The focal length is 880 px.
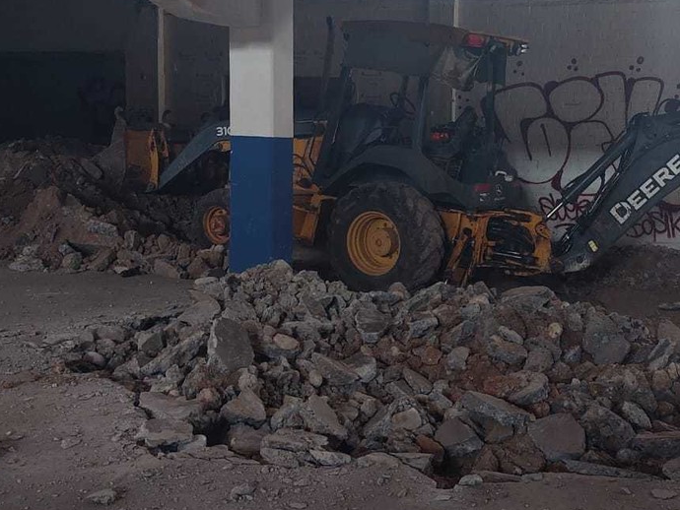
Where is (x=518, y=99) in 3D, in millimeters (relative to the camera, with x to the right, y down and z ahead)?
(2499, -2169, 12127)

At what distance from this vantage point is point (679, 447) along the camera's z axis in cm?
477

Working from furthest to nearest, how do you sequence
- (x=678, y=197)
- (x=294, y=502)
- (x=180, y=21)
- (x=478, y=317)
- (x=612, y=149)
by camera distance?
(x=180, y=21), (x=678, y=197), (x=612, y=149), (x=478, y=317), (x=294, y=502)

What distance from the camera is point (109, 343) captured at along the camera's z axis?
6.78m

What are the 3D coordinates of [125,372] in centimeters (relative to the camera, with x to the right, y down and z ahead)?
(-145, 80, 622)

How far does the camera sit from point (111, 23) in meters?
15.1

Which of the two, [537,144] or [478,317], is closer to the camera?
[478,317]

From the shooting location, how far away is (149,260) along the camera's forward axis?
33.6ft

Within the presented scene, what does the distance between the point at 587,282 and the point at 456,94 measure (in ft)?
10.8

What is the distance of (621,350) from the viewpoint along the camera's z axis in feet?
18.7

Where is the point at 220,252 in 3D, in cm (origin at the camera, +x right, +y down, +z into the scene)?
(-135, -3, 1031)

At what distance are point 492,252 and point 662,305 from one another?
1.96 meters

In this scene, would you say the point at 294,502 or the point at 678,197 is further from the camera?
the point at 678,197

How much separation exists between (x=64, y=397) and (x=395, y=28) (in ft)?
17.1

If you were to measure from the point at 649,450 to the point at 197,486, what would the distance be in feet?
7.98

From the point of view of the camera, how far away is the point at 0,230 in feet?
36.7

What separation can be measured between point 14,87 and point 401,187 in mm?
10935

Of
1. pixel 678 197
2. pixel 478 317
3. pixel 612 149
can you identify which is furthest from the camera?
pixel 678 197

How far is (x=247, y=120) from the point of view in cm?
908

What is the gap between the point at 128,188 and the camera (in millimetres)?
12716

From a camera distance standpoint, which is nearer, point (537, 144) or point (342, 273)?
point (342, 273)

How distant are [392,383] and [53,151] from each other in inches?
343

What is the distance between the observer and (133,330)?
7.19 metres
